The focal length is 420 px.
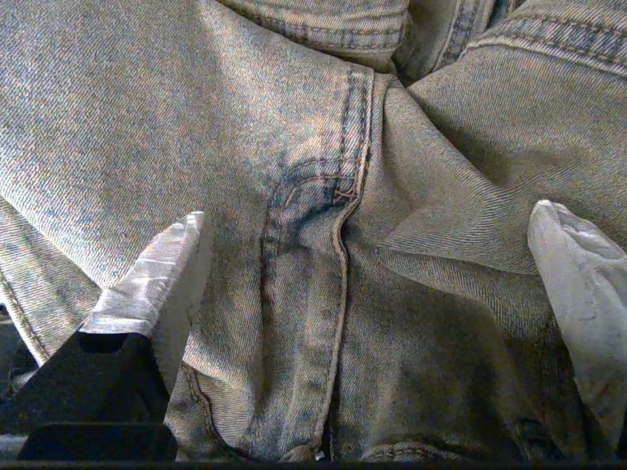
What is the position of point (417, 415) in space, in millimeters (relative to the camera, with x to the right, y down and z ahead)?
(36, 63, 147)

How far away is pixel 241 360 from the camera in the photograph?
0.156 meters

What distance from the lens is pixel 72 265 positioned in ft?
0.488

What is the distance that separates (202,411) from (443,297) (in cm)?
10.0

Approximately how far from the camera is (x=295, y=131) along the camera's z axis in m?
0.166

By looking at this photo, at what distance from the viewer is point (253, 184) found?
0.177m

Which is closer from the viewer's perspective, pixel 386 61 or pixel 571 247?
pixel 571 247

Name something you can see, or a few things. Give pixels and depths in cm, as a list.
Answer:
- crumpled denim garment [334,215]: 16.9 cm

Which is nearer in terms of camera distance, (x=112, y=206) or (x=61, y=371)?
(x=61, y=371)

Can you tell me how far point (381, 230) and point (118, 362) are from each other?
10.9 centimetres

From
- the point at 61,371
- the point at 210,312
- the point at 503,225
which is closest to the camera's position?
the point at 61,371

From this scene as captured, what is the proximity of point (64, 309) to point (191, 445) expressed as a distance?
2.58 inches

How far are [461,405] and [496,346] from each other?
0.99 inches

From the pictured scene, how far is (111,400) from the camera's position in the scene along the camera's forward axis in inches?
2.68

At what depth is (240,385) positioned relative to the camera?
0.501 feet

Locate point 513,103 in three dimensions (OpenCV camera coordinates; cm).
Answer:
(6.0, -4.0, 12.4)

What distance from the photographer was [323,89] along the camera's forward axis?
0.158 metres

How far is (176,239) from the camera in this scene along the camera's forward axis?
10.4cm
